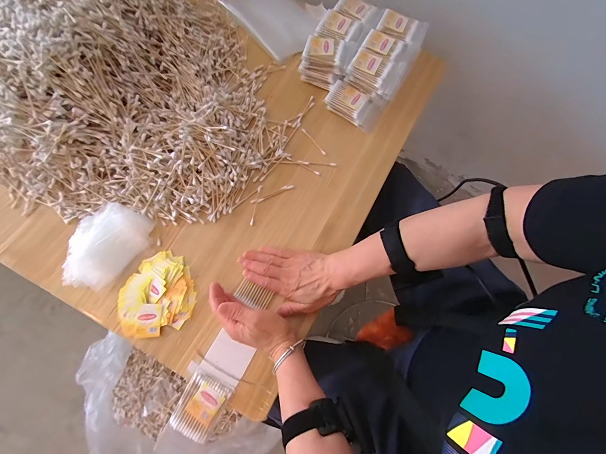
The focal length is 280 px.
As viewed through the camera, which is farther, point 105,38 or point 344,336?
point 344,336

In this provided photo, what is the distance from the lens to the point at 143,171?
44.5 centimetres

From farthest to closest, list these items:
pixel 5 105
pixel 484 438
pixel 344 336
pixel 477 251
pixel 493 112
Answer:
pixel 344 336 → pixel 493 112 → pixel 5 105 → pixel 477 251 → pixel 484 438

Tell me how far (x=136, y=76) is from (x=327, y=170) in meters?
0.37

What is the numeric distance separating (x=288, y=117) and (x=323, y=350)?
1.452ft

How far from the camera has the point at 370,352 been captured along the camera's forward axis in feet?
1.41

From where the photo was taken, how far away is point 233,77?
55.1 cm

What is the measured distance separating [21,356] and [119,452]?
581 millimetres

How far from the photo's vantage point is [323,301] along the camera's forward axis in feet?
1.36

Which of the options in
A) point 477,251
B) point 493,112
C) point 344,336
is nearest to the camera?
point 477,251

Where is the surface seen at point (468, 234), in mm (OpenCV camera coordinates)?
(176, 8, 296)

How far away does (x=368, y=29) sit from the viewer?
20.13 inches

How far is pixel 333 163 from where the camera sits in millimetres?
504

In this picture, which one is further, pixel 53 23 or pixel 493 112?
pixel 493 112

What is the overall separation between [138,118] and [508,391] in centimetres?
60.5

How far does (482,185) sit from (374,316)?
52.9 cm

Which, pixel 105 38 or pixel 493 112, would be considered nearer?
pixel 105 38

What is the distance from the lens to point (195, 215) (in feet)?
1.54

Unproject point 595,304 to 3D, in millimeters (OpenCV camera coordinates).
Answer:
(201, 53, 189)

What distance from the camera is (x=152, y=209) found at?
1.529ft

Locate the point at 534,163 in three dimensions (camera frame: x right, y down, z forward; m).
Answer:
(0.598, -0.165, 0.721)

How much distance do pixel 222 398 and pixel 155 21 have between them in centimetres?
63.3

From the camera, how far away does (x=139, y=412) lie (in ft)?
2.41
